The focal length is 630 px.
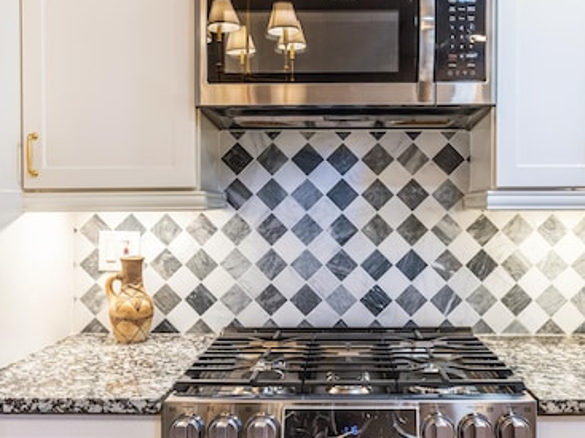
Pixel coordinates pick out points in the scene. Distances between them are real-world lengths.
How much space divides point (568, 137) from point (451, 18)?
0.44 metres

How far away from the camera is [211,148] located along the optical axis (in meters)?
1.88

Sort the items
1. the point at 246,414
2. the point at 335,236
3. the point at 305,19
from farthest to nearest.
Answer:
the point at 335,236 > the point at 305,19 > the point at 246,414

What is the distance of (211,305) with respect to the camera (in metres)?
2.08

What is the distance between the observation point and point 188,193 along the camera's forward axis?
1.74m

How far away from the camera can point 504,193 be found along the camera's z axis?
1.67m

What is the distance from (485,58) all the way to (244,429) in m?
1.09

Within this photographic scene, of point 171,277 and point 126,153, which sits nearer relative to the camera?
point 126,153

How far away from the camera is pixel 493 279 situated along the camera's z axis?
1998 mm

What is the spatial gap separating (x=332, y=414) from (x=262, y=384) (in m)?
0.19

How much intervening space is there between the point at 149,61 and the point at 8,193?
505 millimetres

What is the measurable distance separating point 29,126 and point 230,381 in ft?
2.88

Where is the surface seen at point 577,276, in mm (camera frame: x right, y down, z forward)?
(919, 185, 1970)

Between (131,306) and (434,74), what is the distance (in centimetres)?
111

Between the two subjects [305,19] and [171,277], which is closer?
[305,19]

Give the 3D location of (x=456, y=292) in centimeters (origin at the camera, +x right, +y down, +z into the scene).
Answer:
(53, 24, 201)

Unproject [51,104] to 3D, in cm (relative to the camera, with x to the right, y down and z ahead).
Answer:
(-64, -31, 174)

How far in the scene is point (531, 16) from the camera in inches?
64.1

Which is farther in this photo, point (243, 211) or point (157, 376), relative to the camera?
point (243, 211)

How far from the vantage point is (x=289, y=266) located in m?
2.06

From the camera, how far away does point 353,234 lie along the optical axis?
2044 mm

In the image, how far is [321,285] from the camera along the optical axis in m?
2.05

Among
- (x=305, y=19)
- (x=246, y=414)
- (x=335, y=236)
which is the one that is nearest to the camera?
(x=246, y=414)
